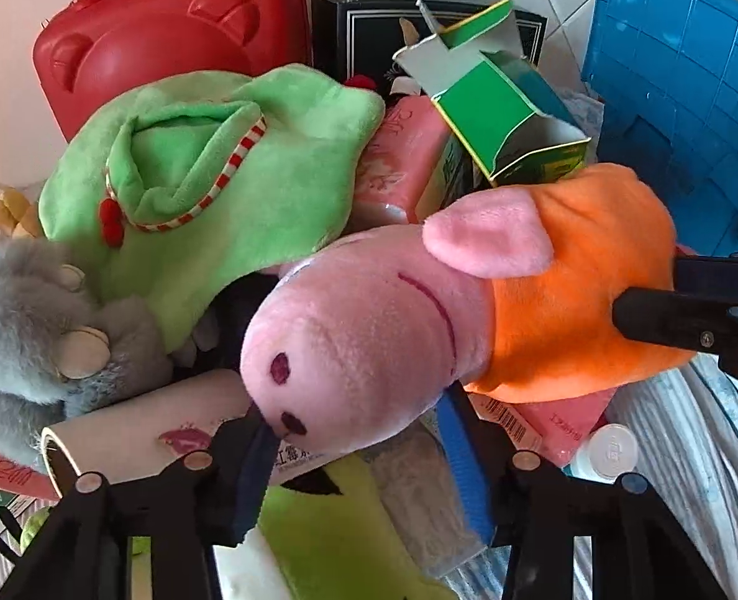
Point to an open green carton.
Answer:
(502, 118)

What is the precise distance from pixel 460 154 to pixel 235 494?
0.209m

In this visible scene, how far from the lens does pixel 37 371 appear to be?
9.3 cm

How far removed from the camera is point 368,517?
0.131 meters

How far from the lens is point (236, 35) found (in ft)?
0.849

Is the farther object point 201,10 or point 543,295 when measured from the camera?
point 201,10

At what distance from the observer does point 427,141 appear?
19.2cm

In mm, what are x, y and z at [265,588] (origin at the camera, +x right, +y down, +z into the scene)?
(-32, 92, 93)

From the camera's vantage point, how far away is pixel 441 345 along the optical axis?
3.96 inches

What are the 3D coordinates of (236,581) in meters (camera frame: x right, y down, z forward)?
(-0.042, 0.093, 0.095)

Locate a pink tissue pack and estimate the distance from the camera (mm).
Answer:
[403, 162], 182 mm

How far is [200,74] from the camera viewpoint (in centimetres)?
22.2

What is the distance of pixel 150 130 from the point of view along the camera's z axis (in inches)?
6.84

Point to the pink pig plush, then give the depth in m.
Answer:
(359, 341), 0.087 m

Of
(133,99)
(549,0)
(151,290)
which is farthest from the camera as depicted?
(549,0)

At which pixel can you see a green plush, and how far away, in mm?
(210,181), 167 mm

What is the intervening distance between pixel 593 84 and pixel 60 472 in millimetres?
593

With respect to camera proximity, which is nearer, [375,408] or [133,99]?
[375,408]

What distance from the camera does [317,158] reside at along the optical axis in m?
0.173

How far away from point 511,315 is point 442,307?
1.09 inches

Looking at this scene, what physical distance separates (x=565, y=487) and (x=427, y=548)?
0.152 m

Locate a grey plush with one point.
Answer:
(31,318)
